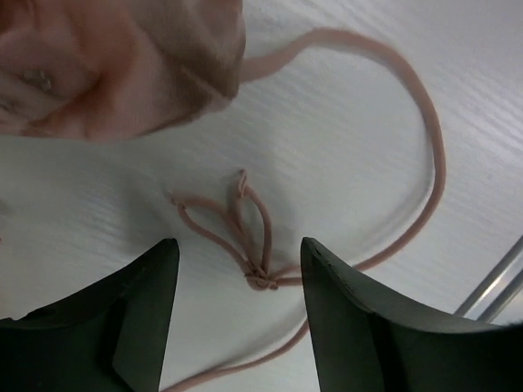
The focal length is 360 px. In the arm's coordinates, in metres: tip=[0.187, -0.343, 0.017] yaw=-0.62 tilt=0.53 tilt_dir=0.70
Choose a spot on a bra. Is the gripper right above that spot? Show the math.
Bra: at (95, 56)
Where the gripper would land: (237, 243)
Error right in the picture: about -0.035 m
Error up in the picture: about 0.072 m
Picture right, in the arm's axes = (cos(yaw), sin(yaw)) = (cos(-0.62), sin(-0.62)) = (0.814, -0.581)
Picture up, in the arm's axes = (-sin(yaw), cos(yaw)) = (0.581, 0.814)
Move = error right * picture right + error up * picture up = -0.035 * (0.814, -0.581) + 0.072 * (0.581, 0.814) = (0.013, 0.079) m
Target = tip + move = (0.187, -0.343) + (0.013, 0.079) = (0.200, -0.264) m
Distance to move = sqrt(0.013^2 + 0.079^2) = 0.080 m
Lined up (within 0.02 m)? 0.080 >= 0.02, so no
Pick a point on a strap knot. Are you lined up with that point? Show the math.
Strap knot: at (259, 276)
Where the gripper would land: (237, 243)
Error right in the picture: about 0.009 m
Error up in the picture: about -0.018 m
Picture right, in the arm's axes = (cos(yaw), sin(yaw)) = (cos(-0.62), sin(-0.62)) = (0.814, -0.581)
Picture up, in the arm's axes = (-sin(yaw), cos(yaw)) = (0.581, 0.814)
Move = error right * picture right + error up * picture up = 0.009 * (0.814, -0.581) + (-0.018) * (0.581, 0.814) = (-0.003, -0.020) m
Target = tip + move = (0.187, -0.343) + (-0.003, -0.020) = (0.184, -0.363) m
Distance to move = sqrt((-0.003)^2 + (-0.020)^2) = 0.02022 m
Lined up (within 0.02 m)? 0.02022 >= 0.02, so no
